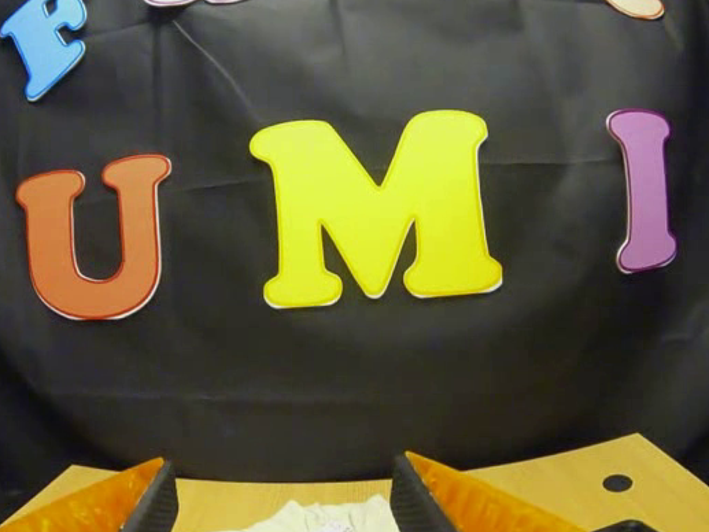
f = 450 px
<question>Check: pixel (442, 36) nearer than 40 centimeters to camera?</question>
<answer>No.</answer>
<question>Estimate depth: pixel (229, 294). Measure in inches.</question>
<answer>Maybe 24.6 inches.</answer>
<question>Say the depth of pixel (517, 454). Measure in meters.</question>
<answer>Estimated at 0.657 meters.</answer>
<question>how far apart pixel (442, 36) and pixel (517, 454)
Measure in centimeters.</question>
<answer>About 79.6 centimeters apart.</answer>
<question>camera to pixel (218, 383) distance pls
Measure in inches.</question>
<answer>Pixel (218, 383) sits about 24.7 inches away.</answer>
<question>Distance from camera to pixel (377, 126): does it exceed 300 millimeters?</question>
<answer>Yes.</answer>
